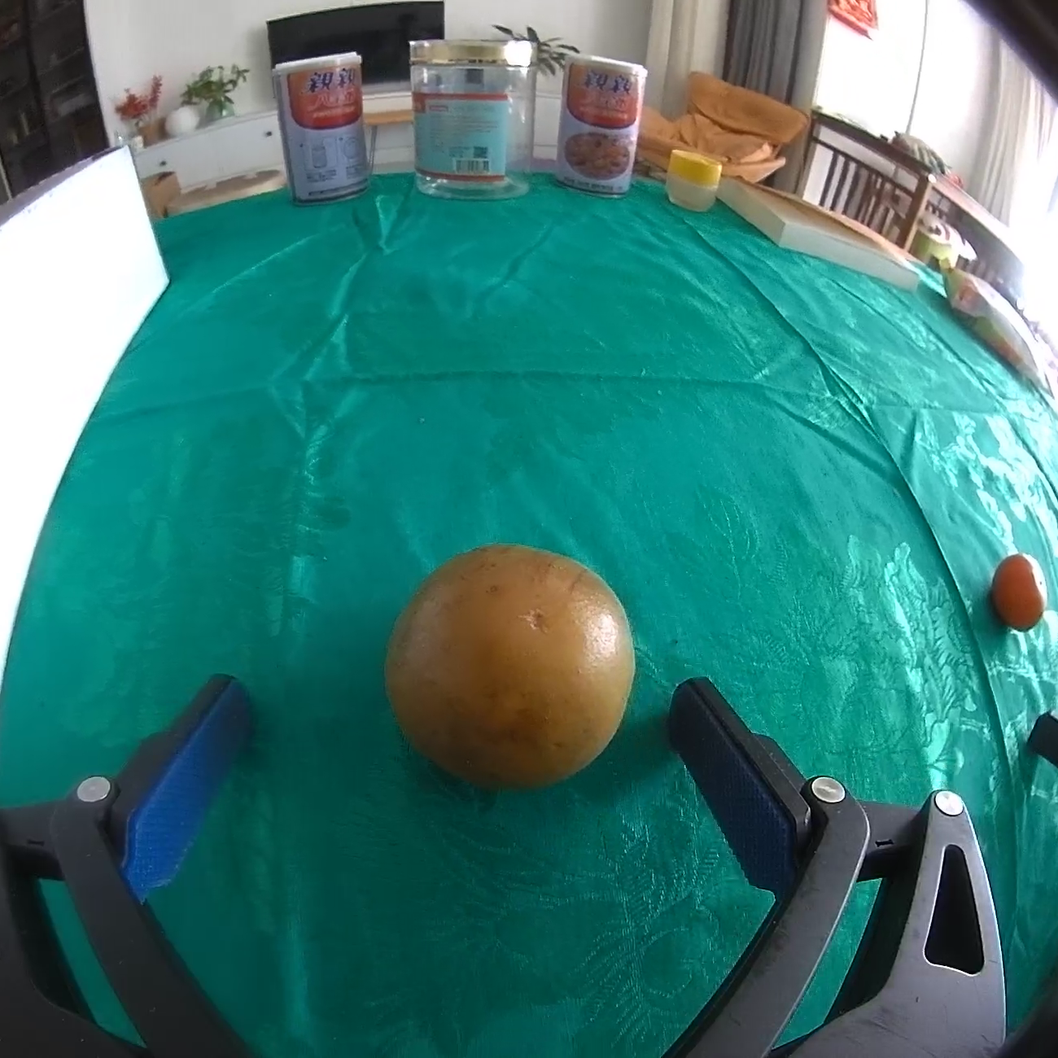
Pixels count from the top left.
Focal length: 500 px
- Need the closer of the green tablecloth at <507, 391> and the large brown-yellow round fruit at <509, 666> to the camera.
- The large brown-yellow round fruit
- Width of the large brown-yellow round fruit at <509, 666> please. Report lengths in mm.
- 43 mm
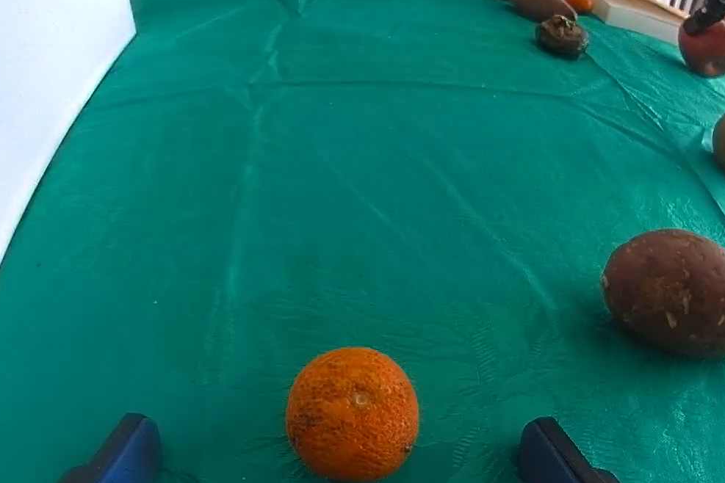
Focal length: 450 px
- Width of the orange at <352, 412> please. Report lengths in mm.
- 31 mm
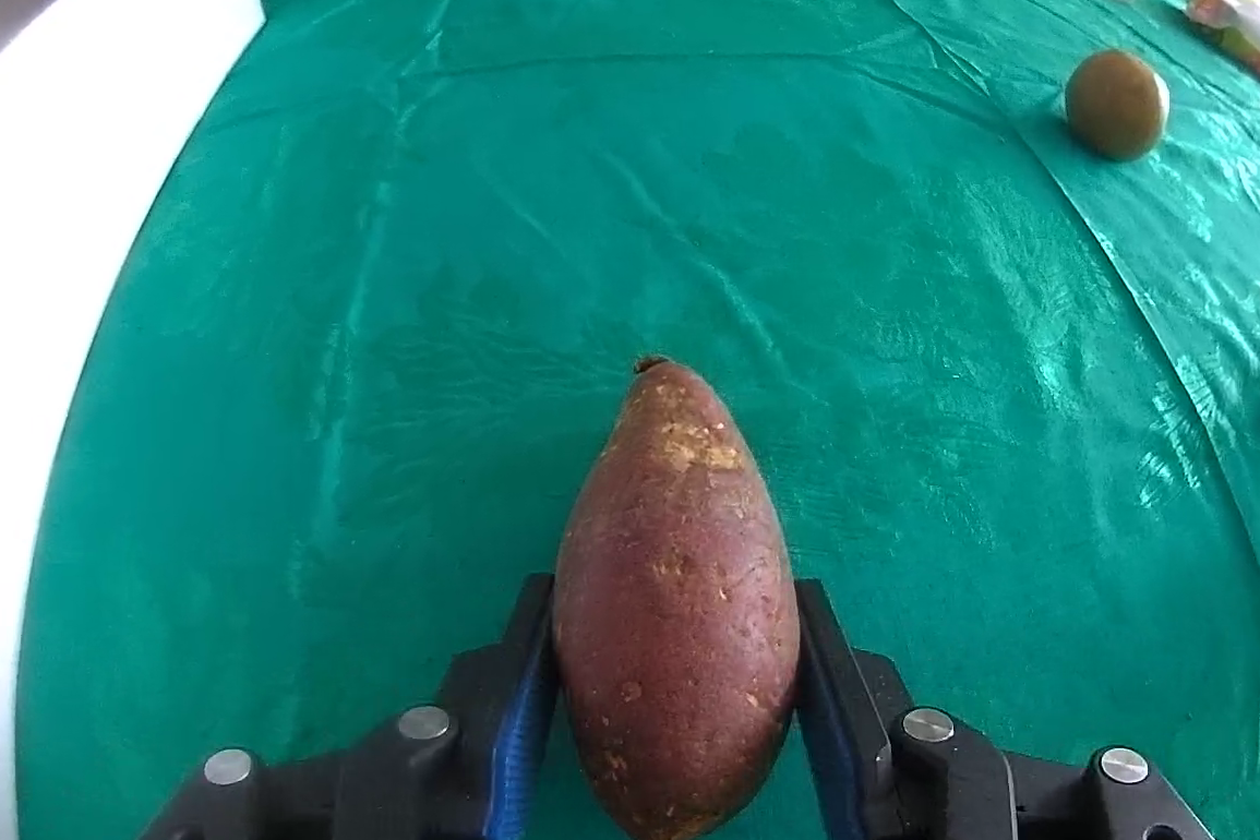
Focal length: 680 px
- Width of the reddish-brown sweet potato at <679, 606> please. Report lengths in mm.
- 37 mm
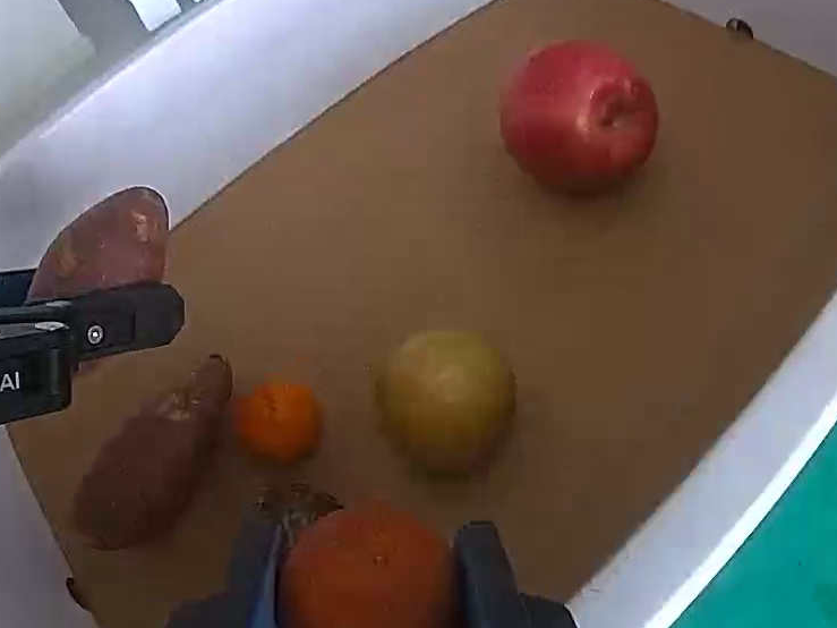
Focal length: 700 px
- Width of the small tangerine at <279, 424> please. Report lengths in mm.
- 37 mm
